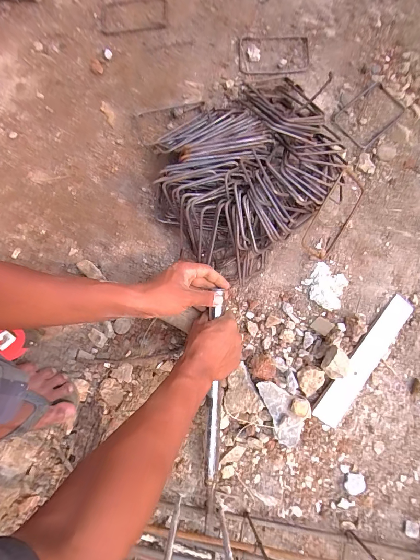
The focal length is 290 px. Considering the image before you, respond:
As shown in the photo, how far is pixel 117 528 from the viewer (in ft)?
0.797

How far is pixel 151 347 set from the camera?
0.551 metres

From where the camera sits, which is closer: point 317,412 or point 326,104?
point 317,412

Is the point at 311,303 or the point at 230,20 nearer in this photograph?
the point at 311,303

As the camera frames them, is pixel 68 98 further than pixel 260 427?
Yes

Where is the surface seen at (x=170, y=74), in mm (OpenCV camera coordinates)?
(-82, -422, 603)

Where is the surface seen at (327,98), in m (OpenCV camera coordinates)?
(0.242, -0.374, 0.605)

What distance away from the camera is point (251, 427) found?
0.520 meters

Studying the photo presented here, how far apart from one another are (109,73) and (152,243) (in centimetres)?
37.9

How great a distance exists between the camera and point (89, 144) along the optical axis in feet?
1.899

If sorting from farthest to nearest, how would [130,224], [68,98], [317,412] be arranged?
[68,98], [130,224], [317,412]

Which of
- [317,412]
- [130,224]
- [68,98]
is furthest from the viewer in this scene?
[68,98]

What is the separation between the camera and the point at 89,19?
25.51 inches

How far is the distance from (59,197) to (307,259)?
0.485 meters

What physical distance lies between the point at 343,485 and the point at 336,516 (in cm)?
6.8

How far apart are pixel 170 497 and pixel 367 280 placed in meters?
0.540

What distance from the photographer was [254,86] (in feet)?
1.841

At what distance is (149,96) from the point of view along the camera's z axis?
0.593 m

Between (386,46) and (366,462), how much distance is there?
82.4 centimetres

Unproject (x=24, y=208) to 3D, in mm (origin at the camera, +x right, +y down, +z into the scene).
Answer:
(-352, -136, 555)

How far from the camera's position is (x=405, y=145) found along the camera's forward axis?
610 millimetres

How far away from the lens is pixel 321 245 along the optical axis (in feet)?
1.824

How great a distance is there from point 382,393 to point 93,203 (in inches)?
25.15
